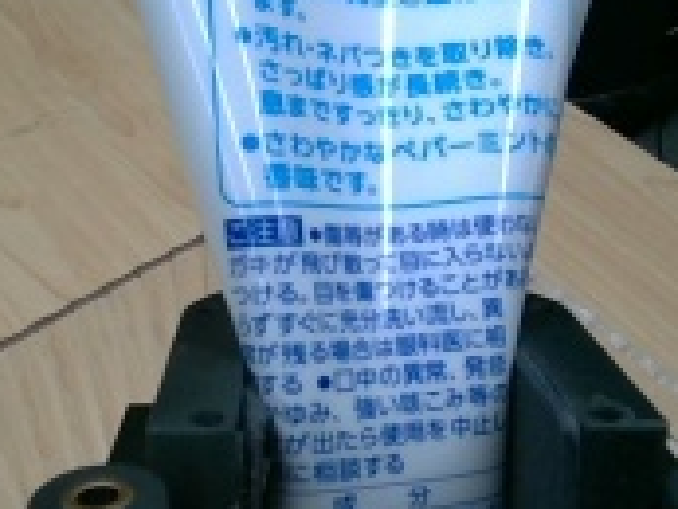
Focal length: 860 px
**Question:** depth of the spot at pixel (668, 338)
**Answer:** ~296 millimetres.

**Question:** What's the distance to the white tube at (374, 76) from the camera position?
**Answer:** ~79 millimetres.

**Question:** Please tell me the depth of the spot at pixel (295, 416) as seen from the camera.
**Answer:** ~81 millimetres.

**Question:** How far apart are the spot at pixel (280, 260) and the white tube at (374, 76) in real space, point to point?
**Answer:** ~19 millimetres.

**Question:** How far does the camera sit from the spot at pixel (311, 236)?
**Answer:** ~80 millimetres.

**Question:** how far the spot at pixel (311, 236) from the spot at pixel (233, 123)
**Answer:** ~13 millimetres.

